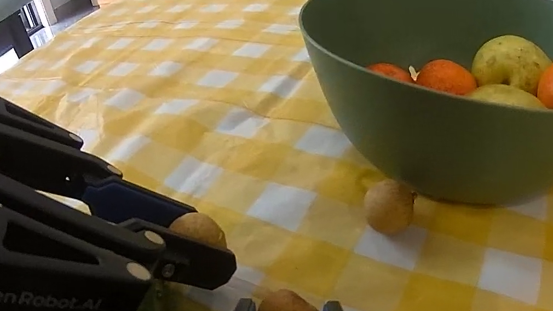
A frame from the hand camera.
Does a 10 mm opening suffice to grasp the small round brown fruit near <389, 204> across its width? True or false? false
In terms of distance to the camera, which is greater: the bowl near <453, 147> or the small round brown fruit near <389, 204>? small round brown fruit
